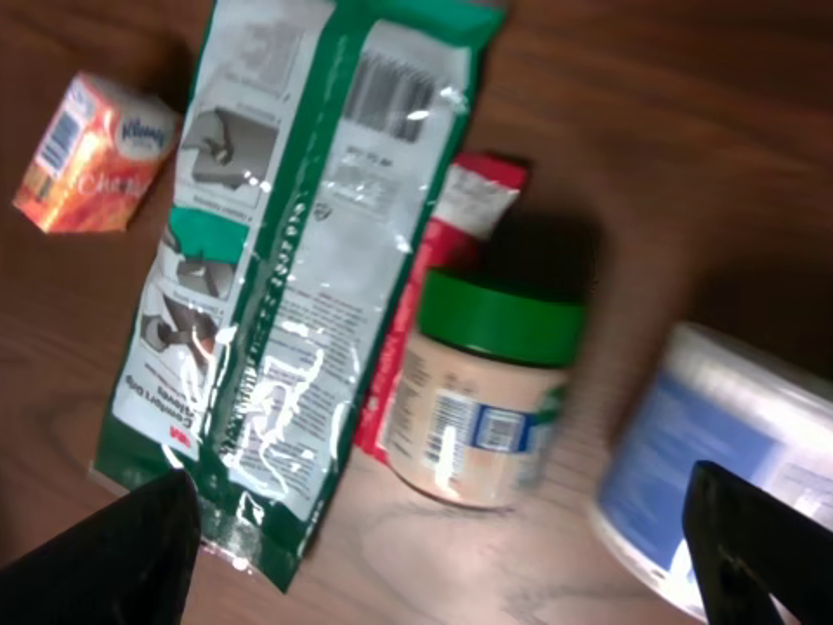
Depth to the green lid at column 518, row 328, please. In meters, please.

0.202 m.

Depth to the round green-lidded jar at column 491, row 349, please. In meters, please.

0.202 m.

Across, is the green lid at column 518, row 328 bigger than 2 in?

No.

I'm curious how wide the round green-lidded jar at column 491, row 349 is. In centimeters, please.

6.2 cm.

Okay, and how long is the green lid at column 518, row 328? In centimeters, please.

6.0 cm.

